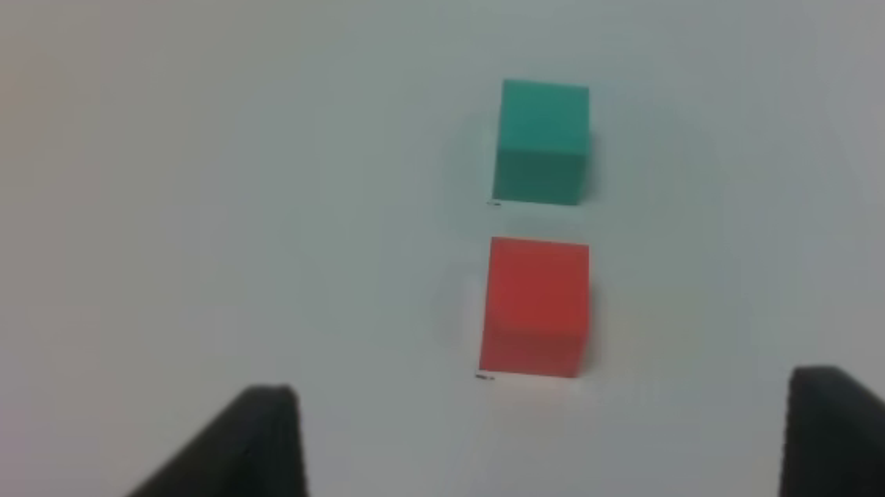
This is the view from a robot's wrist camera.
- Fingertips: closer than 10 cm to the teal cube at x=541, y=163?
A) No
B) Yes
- A
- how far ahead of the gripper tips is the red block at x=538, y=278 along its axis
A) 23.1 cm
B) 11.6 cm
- A
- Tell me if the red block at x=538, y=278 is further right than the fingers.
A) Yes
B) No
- A
